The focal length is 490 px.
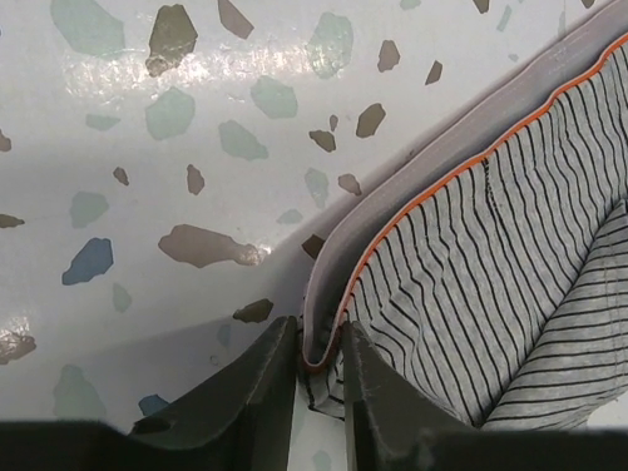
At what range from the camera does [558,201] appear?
0.682 ft

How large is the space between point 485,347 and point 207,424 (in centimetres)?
15.4

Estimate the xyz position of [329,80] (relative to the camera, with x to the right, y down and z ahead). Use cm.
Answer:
(0.5, -5.0, 16.0)

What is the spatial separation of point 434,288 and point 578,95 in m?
0.108

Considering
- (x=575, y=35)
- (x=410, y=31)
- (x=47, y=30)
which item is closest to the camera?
(x=47, y=30)

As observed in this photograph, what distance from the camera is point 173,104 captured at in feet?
0.465

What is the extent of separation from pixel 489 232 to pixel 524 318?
44mm

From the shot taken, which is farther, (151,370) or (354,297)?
(354,297)

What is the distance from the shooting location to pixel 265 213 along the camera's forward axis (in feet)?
0.518

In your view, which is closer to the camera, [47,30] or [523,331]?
[47,30]

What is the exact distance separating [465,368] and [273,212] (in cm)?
10.6

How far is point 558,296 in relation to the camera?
21.3 centimetres

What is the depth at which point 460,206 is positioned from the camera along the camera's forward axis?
0.186 metres

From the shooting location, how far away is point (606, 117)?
0.703ft

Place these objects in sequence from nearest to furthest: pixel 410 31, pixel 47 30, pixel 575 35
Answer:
pixel 47 30 → pixel 410 31 → pixel 575 35

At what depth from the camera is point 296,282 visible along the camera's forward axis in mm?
166

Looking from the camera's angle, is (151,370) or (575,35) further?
(575,35)

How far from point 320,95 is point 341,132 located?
0.014 metres

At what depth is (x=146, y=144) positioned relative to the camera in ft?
0.460

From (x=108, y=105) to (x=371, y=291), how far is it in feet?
0.337

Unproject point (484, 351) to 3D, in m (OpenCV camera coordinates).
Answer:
(0.072, 0.049, 0.199)

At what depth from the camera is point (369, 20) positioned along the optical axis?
163 mm

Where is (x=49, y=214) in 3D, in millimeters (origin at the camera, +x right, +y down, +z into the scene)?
(-70, -5, 133)
